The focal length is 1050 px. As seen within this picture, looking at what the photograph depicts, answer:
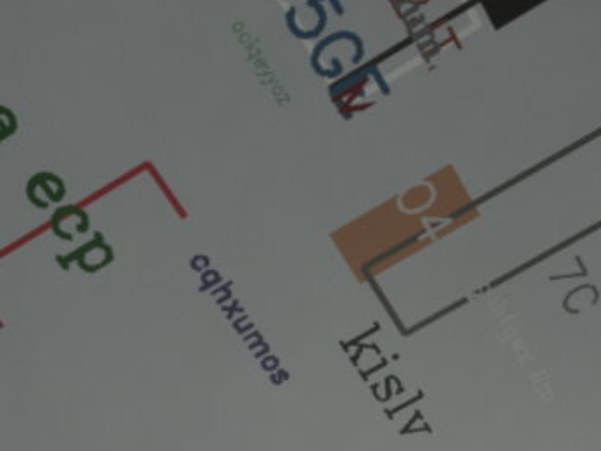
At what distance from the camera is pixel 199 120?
0.416 ft

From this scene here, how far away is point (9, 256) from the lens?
5.14 inches

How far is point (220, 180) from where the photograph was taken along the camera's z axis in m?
0.130

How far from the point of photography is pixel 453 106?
13.0 centimetres

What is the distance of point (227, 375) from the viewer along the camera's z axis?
5.53 inches

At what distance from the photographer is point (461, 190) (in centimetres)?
13.4

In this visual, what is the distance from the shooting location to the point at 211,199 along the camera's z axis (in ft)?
0.429

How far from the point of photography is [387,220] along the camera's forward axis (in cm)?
13.5

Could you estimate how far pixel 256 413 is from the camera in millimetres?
143
